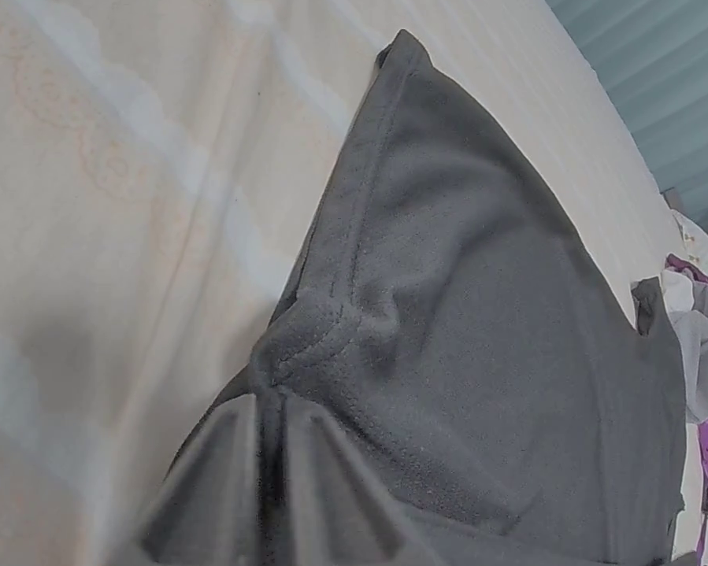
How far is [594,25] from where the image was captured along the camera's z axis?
122.3cm

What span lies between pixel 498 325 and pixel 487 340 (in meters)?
0.015

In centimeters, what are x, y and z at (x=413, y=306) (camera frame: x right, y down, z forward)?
(2.3, 0.9, 16.0)

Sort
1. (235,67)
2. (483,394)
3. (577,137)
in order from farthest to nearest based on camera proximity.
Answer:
(577,137)
(483,394)
(235,67)

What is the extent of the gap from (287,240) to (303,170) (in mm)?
30

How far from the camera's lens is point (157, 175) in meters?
0.102

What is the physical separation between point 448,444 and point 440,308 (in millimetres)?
54

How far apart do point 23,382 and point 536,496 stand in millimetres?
225

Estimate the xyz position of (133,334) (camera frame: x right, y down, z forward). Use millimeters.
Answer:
(-52, 14, 90)

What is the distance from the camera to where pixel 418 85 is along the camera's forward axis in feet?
0.643

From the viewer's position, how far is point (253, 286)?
117 millimetres

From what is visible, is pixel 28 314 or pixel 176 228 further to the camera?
pixel 176 228

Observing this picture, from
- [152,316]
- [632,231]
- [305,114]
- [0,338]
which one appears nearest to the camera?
[0,338]

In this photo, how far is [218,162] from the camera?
11.7 cm

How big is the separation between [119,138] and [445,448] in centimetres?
15.4

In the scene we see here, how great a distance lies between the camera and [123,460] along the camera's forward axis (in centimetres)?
8.3

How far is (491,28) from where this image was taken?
39.1 cm

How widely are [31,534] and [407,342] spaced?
127 millimetres

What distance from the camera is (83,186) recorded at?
8.7 cm

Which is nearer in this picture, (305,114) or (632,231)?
(305,114)

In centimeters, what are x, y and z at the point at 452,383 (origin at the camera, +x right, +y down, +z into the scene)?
(4.0, 4.1, 17.0)

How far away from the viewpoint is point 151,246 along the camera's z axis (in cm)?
9.7
